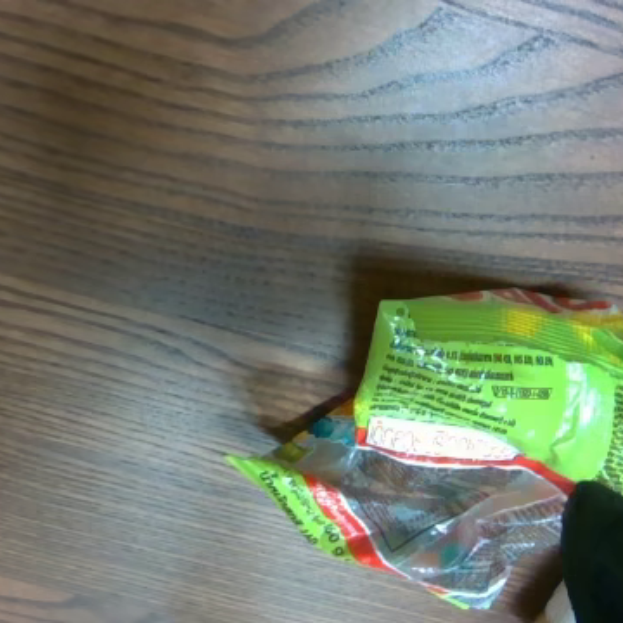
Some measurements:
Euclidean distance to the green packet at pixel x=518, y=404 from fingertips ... 10 cm
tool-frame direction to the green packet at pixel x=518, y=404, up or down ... down
